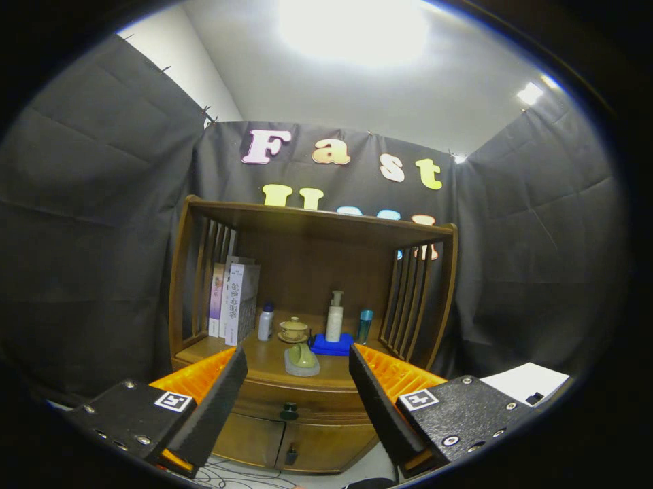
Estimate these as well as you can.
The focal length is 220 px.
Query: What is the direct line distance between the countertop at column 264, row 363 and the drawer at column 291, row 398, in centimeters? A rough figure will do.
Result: My estimate is 12 centimeters.
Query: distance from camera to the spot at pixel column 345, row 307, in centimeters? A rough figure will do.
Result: That's 70 centimeters.
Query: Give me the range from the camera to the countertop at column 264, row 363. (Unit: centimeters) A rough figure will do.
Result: About 42 centimeters from the camera.
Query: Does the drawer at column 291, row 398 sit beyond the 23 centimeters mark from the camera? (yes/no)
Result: yes
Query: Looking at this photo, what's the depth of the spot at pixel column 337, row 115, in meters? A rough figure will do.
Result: Its depth is about 2.41 meters.
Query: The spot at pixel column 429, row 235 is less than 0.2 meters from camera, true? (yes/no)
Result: no
